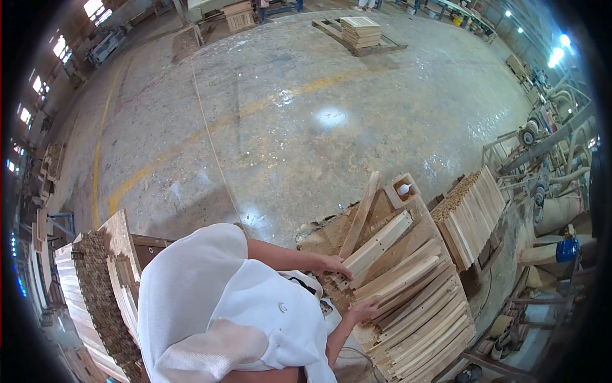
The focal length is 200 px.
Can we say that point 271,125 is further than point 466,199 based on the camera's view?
Yes

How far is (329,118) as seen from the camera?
1.72m

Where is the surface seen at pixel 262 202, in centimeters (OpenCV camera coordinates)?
(-35.2, 7.0, 149.6)

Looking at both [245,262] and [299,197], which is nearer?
[245,262]

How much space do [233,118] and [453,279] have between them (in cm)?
205.2

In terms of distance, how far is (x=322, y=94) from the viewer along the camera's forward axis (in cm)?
179.1

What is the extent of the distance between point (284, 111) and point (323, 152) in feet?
1.85

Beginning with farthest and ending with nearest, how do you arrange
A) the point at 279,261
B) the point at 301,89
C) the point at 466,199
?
the point at 301,89
the point at 466,199
the point at 279,261

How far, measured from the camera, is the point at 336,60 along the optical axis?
1.95m

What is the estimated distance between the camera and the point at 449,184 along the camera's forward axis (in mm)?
1565

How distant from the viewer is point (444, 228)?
102.5 centimetres

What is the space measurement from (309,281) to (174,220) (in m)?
1.42

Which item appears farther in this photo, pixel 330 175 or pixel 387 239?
pixel 330 175

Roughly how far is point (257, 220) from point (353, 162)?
90.8 centimetres

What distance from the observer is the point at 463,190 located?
1153 mm

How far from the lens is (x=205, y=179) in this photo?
153.0cm

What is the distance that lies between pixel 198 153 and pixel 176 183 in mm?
353

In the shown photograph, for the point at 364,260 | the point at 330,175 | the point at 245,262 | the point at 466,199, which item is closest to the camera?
the point at 245,262

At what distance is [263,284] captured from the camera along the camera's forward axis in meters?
0.24

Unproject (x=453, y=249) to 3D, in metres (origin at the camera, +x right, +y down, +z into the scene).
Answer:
(0.998, 0.387, 1.020)

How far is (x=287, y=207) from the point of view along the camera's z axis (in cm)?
149.1

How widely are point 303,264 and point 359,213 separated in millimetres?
337

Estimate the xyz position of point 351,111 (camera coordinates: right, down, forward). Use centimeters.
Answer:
(43.1, -80.0, 175.6)
